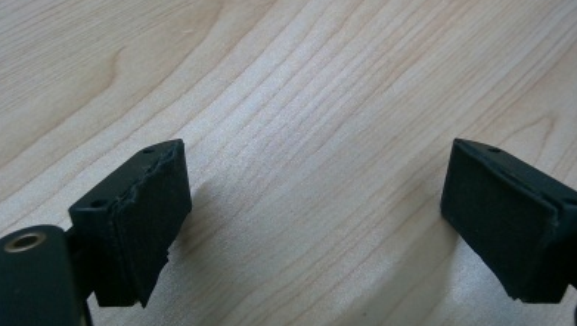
For this image, determine the depth of the surface at (415, 196).
[A] 5.5 cm
[B] 19.6 cm
[C] 10.4 cm
[D] 2.9 cm
[C]
How far off is the surface at (518, 151) from the surface at (55, 89)?
[A] 27.2 cm
[B] 17.2 cm
[B]
the surface at (382, 71) or the surface at (493, 207) nearer to camera
[A] the surface at (382, 71)
[B] the surface at (493, 207)
[B]
Can you tell how far the surface at (142, 167) is from the camera?
[A] 3.7 cm
[B] 7.0 cm
[B]
distance from camera to the surface at (518, 151)?
[A] 7.5 cm
[B] 11.0 cm
[B]
Which is the far one, the surface at (151, 171) or the surface at (55, 89)?
[A] the surface at (55, 89)
[B] the surface at (151, 171)
[A]
